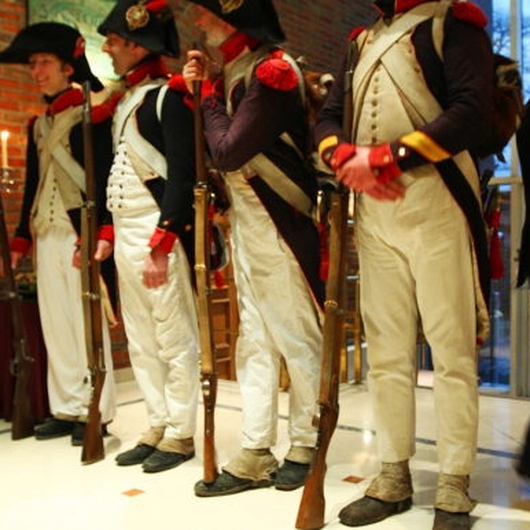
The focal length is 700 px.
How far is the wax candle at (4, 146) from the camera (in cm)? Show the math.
Opposite edges: (4, 130), (4, 168)
Physical size: about 22.2 cm
Apparent size = 168 - 130 = 38 px
Depth = focal length * physical size / apparent size = 700 * 22.2 / 38 = 408.9 cm
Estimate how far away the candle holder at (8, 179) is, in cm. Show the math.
Opposite edges: (4, 167), (12, 192)
Physical size: about 15.9 cm
Apparent size = sqrt((12 - 4)^2 + (192 - 167)^2) = 26 px
Depth = focal length * physical size / apparent size = 700 * 15.9 / 26 = 428.1 cm
